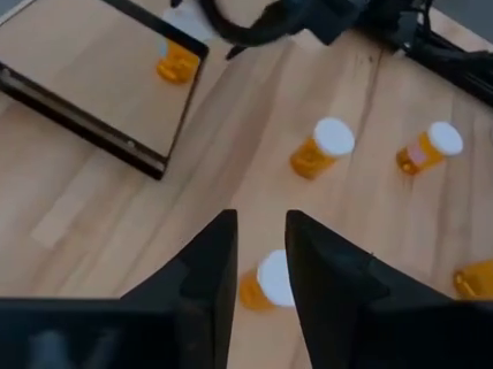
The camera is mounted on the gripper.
**Moving the orange medicine bottle at 439,143 the greatest distance sideways to touch a side border, which border, left or right, would it touch?**
left

**After a pan to centre the orange medicine bottle at 439,143 that stops halfway, on which side of centre does the orange medicine bottle at 439,143 remain, right or left?**
right

